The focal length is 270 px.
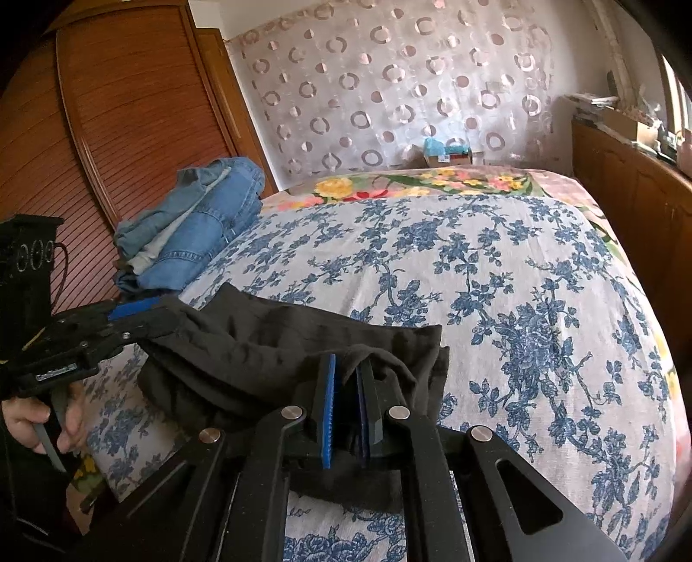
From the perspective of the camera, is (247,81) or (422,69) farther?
(247,81)

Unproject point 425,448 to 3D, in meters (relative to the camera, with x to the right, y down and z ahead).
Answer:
(0.022, 0.040, 0.062)

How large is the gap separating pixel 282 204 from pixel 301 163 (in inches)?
43.50

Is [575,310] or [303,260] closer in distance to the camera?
[575,310]

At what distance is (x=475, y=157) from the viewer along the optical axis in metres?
1.543

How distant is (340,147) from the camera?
185.4 centimetres

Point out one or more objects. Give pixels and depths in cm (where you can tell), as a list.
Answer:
- dark pants [277,346]
- blue-flowered bedspread [498,268]: 22.9 cm

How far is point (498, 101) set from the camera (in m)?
1.228

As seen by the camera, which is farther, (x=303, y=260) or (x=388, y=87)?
(x=388, y=87)

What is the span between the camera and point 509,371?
0.156m

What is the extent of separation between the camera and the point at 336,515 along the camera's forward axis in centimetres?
12.1

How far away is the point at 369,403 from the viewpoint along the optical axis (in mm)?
85

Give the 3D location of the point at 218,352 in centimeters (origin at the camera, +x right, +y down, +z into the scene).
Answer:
(-8.8, 3.8, 17.1)

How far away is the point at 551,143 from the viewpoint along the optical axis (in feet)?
4.075

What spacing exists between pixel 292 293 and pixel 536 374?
0.782ft

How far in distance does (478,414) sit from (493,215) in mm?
258

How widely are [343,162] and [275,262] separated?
1888 mm

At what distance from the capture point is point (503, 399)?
0.143 metres
